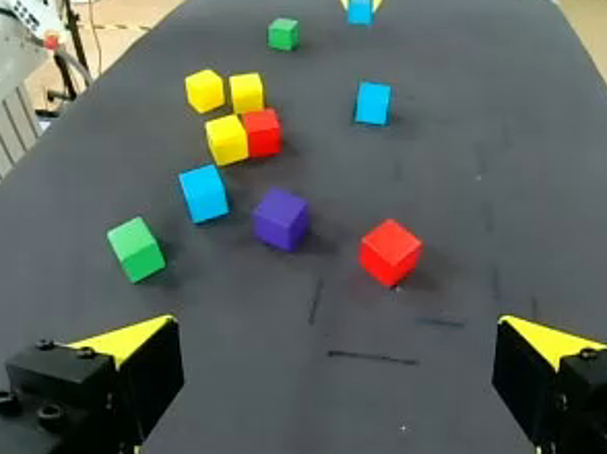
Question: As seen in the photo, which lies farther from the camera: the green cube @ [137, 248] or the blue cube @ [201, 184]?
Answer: the blue cube

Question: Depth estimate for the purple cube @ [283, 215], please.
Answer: 0.305 m

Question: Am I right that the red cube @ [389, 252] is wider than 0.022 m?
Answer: yes

